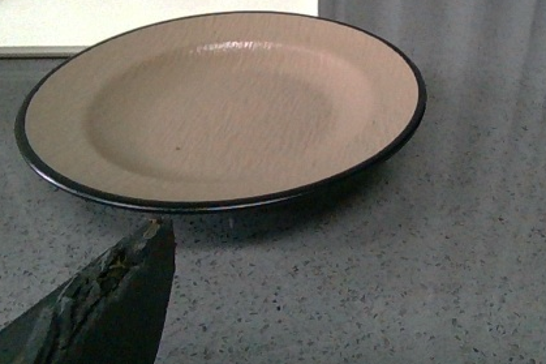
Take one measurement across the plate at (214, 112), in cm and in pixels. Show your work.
Actual span: about 21.5 cm
Edge pixels: (16, 133), (424, 90)
Span in pixels = sqrt((424 - 16)^2 + (133 - 90)^2) = 410 px
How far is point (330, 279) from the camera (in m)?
0.236
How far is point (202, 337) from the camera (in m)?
0.210
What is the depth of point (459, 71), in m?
0.433
